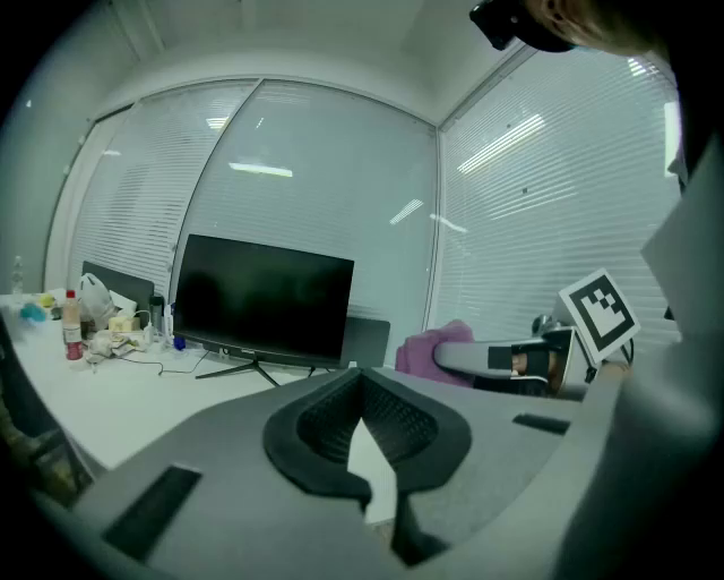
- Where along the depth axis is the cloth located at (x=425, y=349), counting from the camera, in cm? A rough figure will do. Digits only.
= 18
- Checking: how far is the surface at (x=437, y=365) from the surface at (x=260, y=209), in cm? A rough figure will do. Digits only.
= 83
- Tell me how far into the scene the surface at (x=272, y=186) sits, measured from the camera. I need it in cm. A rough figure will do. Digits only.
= 65
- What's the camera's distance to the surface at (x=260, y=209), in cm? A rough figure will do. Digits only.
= 64
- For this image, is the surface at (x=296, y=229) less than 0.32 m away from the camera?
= No.
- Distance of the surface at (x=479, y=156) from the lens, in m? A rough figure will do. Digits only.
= 0.66
